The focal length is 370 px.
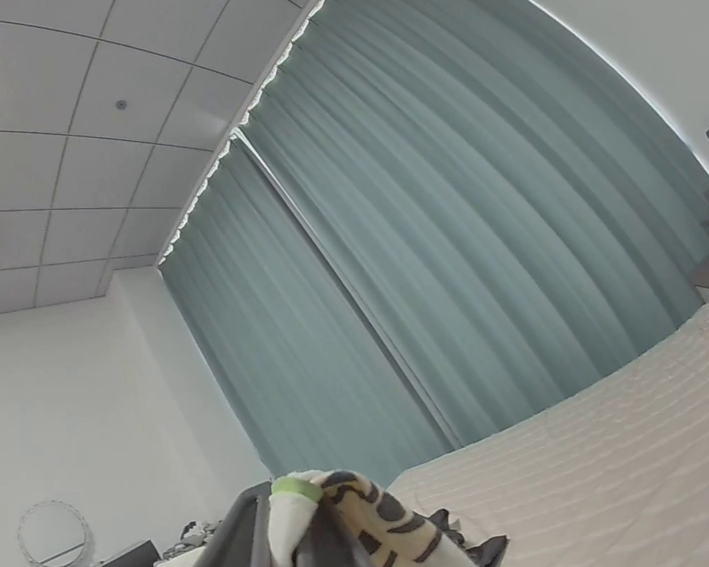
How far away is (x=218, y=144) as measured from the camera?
2.573m

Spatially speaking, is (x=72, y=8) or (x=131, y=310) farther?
(x=131, y=310)

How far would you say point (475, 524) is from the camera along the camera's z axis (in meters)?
0.953

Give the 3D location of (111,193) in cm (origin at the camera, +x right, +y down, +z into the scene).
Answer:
(-168.2, -65.8, 221.4)

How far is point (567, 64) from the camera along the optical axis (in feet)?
4.936

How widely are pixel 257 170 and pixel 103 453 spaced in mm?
2443

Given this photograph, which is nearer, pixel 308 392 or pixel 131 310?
pixel 308 392

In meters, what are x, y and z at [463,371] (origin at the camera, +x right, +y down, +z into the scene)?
(0.579, 0.450, 1.934)

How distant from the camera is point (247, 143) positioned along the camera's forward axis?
249.0 cm

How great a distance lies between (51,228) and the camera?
2.039 metres

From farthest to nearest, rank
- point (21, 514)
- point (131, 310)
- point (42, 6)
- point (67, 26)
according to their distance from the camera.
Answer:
point (131, 310) > point (21, 514) > point (67, 26) > point (42, 6)

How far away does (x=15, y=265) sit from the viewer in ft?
6.572

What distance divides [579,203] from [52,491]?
11.707 ft

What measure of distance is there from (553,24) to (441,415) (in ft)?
6.683

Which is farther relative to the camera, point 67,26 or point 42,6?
point 67,26

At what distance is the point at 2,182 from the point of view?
150.7 cm

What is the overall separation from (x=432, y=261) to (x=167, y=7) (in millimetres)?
1916

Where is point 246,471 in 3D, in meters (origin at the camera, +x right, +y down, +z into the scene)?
(-0.801, 1.493, 2.640)

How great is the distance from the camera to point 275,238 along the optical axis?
97.41 inches

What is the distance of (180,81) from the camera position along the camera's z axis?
6.305 feet

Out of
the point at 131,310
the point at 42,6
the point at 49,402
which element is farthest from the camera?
the point at 131,310

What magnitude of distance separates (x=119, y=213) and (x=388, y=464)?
2622 mm

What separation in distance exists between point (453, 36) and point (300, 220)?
136.2cm
